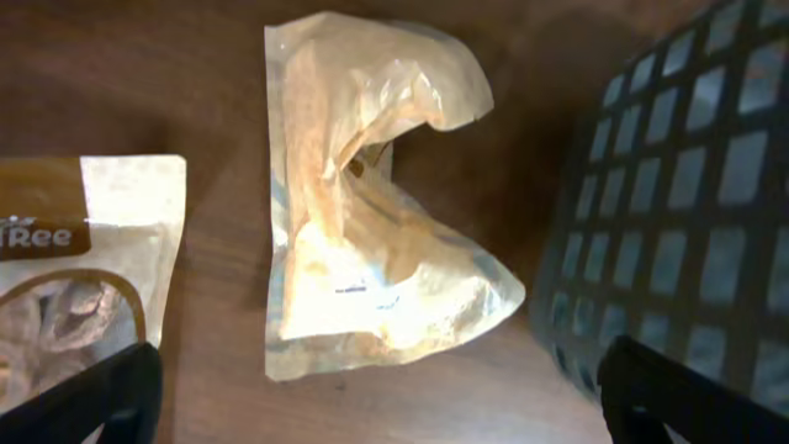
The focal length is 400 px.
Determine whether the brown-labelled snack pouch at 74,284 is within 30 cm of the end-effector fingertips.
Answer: Yep.
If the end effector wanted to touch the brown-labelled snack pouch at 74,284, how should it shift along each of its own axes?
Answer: 15.3 cm to the left, 3.7 cm down, 8.5 cm forward.
